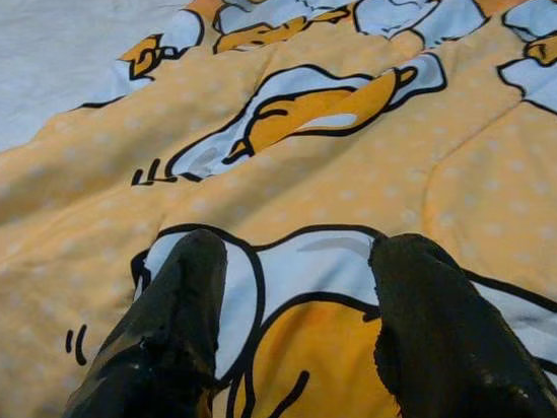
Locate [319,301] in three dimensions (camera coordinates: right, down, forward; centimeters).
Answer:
(2.2, 5.2, 22.6)

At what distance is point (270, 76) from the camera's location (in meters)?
0.379

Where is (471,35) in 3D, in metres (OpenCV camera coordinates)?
(0.197, -0.178, 0.424)

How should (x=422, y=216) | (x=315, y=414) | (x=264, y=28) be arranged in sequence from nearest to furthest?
(x=315, y=414)
(x=422, y=216)
(x=264, y=28)

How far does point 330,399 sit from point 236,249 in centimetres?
10.0

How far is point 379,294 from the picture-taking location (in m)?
0.100

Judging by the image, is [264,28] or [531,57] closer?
[531,57]

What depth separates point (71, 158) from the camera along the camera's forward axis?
0.315 metres

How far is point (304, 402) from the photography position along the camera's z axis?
213 millimetres

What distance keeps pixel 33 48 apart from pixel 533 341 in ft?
2.403

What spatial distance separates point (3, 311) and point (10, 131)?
262 millimetres

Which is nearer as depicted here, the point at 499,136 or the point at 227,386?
the point at 227,386

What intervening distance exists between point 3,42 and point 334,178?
0.668m

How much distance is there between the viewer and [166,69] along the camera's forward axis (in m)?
0.442

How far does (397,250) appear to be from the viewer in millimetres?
93

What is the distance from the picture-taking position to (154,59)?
17.88 inches

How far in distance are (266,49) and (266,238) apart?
0.250 m

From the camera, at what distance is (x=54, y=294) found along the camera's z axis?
0.838 ft

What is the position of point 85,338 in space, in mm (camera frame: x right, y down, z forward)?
(-114, 76, 234)

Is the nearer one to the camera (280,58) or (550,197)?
(550,197)

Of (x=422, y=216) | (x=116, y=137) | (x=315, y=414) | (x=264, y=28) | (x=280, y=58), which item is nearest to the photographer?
(x=315, y=414)

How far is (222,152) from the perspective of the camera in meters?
0.330

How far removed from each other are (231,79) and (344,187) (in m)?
0.165
